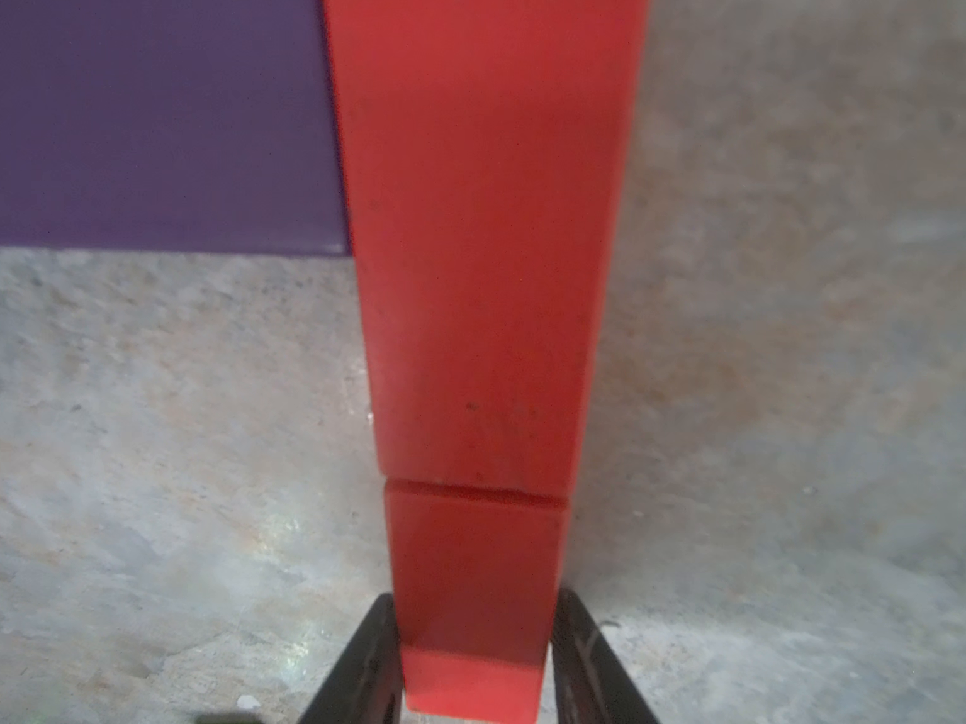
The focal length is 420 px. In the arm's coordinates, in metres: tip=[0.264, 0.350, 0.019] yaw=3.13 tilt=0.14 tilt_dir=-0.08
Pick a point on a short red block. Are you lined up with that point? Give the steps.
Short red block: at (472, 558)
Spot straight below the gripper: (480, 607)
Offset right in the picture: about 0.001 m
Offset up in the picture: about 0.028 m
Picture right, in the arm's axes = (cos(yaw), sin(yaw)) = (cos(3.13), sin(3.13)) = (-1.000, 0.012)
Picture up, in the arm's axes = (-sin(yaw), cos(yaw)) = (-0.012, -1.000)
Move = offset right * picture right + offset up * picture up = 0.001 * (-1.000, 0.012) + 0.028 * (-0.012, -1.000) = (-0.001, -0.028) m
Target = tip + move = (0.264, 0.350) + (-0.001, -0.028) = (0.263, 0.322) m
Distance to move = sqrt((-0.001)^2 + (-0.028)^2) = 0.028 m
Lined up (within 0.02 m)? 0.028 >= 0.02, so no
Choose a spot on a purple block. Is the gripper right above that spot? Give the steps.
Purple block: at (112, 99)
Spot straight below the gripper: (480, 607)
Offset right in the picture: about -0.039 m
Offset up in the picture: about 0.091 m
Picture right, in the arm's axes = (cos(yaw), sin(yaw)) = (cos(3.13), sin(3.13)) = (-1.000, 0.012)
Picture up, in the arm's axes = (-sin(yaw), cos(yaw)) = (-0.012, -1.000)
Move = offset right * picture right + offset up * picture up = -0.039 * (-1.000, 0.012) + 0.091 * (-0.012, -1.000) = (0.038, -0.091) m
Target = tip + move = (0.264, 0.350) + (0.038, -0.091) = (0.302, 0.259) m
Distance to move = sqrt(0.038^2 + (-0.091)^2) = 0.099 m
Lined up (within 0.02 m)? 0.099 >= 0.02, so no
